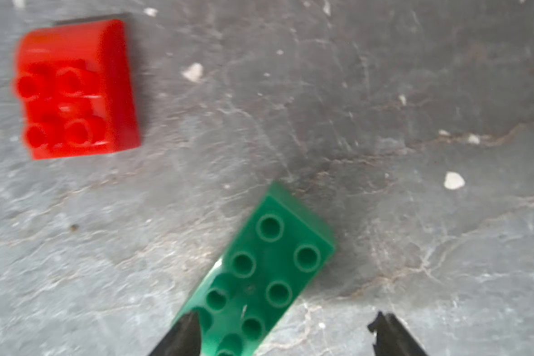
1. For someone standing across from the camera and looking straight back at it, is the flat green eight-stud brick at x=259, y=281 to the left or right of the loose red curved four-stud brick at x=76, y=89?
left
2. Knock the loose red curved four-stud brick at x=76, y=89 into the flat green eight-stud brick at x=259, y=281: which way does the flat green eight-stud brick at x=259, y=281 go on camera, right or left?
right
